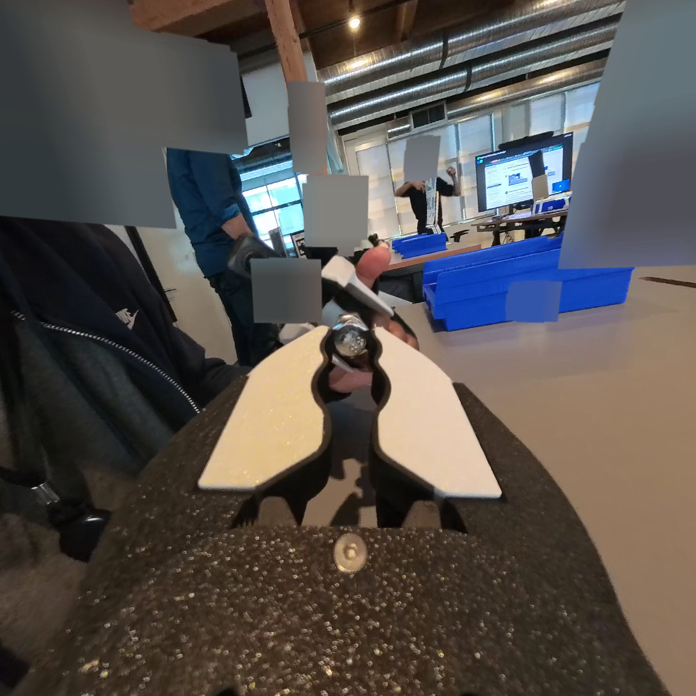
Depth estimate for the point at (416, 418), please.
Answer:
The depth is 8.1 centimeters.
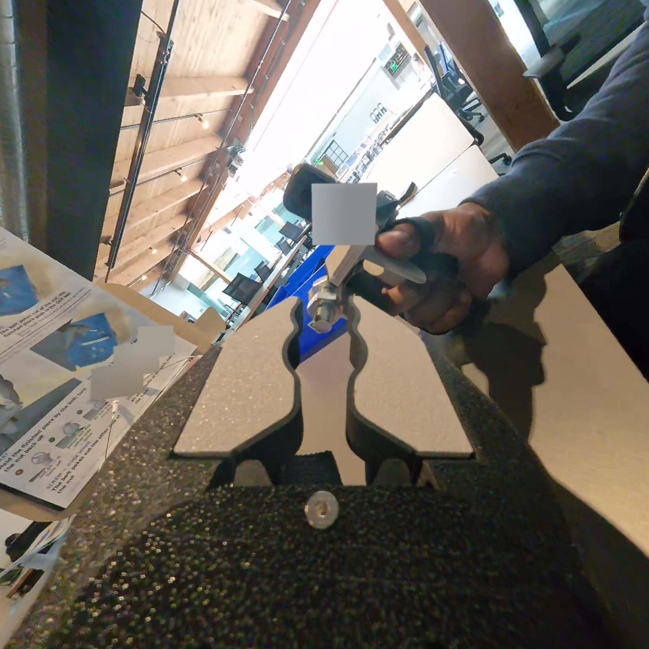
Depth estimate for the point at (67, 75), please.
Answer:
The depth is 193.5 centimeters.
